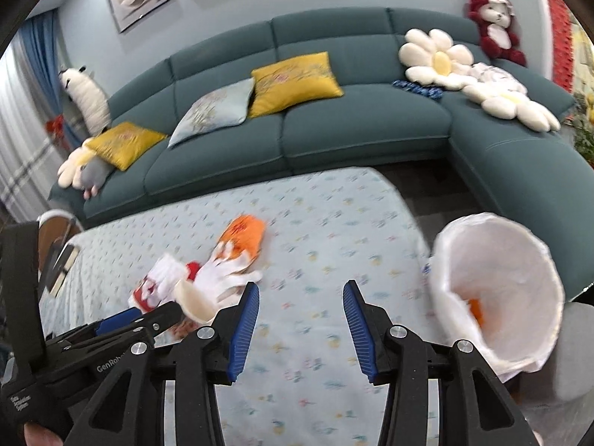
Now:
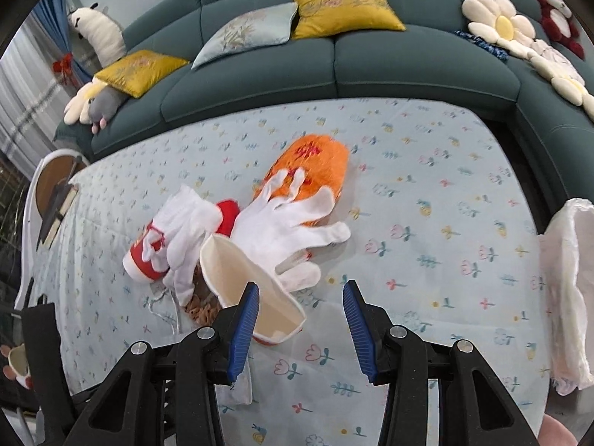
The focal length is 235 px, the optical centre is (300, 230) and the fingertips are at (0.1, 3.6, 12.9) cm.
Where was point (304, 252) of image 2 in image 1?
[234, 289]
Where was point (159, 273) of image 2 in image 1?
[153, 307]
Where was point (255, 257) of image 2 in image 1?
[205, 293]
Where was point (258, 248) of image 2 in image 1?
[207, 288]
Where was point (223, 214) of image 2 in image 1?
[190, 270]
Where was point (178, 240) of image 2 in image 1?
[163, 285]
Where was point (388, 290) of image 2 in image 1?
[283, 309]
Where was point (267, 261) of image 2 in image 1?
[212, 295]
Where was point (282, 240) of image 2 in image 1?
[220, 283]
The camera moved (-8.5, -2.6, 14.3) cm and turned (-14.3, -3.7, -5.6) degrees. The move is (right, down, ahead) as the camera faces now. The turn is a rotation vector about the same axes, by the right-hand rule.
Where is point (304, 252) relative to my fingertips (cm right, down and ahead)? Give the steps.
Match in image 1: (234, 289)
Lens distortion: too large to triangulate
Depth by eye ≈ 20.5 cm
Right of the camera = (x - centre x) · depth / focal length = (304 - 300) · 20.5 / 235 = 0.3 cm
Down from the camera = (y - centre y) · depth / focal length = (252 - 230) · 20.5 / 235 = 1.9 cm
From the fingertips = (right, down, depth) - fingertips = (0.3, 1.9, 20.5) - (0.1, 3.6, 12.9) = (0.2, -1.7, 7.6) cm
Between the fingers? no
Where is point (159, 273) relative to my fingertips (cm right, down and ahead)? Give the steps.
Match in image 1: (153, 307)
Lens distortion: too large to triangulate
Depth by eye ≈ 23.2 cm
Right of the camera ≈ -16.3 cm
Down from the camera ≈ 4.9 cm
From the fingertips = (right, down, depth) - fingertips = (-16.3, 4.9, 23.2) - (0.1, 3.6, 12.9) = (-16.4, 1.3, 10.3) cm
Between the fingers? no
